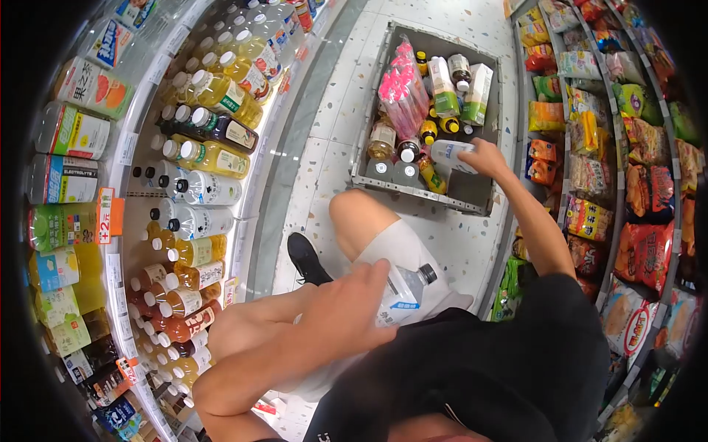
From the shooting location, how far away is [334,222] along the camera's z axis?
2.028 ft

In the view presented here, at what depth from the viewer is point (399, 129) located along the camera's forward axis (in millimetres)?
630

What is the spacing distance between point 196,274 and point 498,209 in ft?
3.714

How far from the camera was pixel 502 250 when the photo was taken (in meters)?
0.865

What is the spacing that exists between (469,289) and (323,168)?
2.664 feet

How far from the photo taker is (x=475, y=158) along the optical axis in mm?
505

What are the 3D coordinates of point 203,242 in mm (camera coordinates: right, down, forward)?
(-432, 48, 487)

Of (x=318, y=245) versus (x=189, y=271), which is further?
(x=318, y=245)

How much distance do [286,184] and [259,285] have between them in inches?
17.62

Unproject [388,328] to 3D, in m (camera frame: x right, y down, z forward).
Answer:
(0.030, 0.149, 0.299)

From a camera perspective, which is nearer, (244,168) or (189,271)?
(189,271)

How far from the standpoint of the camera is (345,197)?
60.1cm

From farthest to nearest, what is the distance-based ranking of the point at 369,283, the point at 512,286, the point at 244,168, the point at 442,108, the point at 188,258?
the point at 512,286, the point at 442,108, the point at 244,168, the point at 188,258, the point at 369,283

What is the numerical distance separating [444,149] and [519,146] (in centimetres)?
52.6

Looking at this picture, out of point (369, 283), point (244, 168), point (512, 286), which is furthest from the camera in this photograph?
point (512, 286)

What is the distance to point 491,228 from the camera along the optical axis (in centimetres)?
89.0

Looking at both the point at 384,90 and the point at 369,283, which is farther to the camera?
the point at 384,90

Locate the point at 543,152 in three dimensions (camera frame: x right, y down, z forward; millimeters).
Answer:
(737, -296, 695)

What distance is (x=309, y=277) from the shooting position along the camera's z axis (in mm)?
772

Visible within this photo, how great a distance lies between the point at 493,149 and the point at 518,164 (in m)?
0.516

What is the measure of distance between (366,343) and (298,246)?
0.618 m

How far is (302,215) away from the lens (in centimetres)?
87.4

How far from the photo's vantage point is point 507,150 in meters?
0.865
